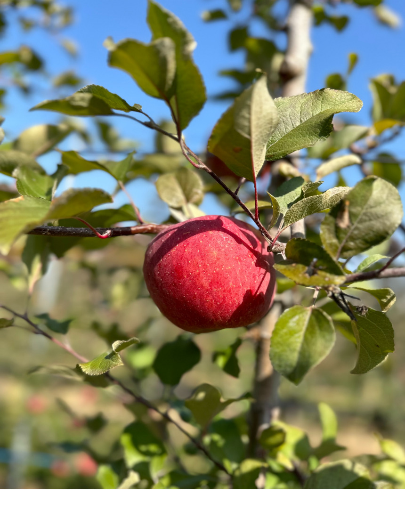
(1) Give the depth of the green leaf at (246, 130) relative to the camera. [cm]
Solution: 31.1 cm
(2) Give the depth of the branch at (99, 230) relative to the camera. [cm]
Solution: 38.4 cm
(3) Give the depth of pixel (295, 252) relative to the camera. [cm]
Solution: 33.6 cm
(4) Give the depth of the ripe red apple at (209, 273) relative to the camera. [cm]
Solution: 37.1 cm
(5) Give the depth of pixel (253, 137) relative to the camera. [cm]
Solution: 31.6 cm
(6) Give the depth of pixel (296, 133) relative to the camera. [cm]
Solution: 36.2 cm
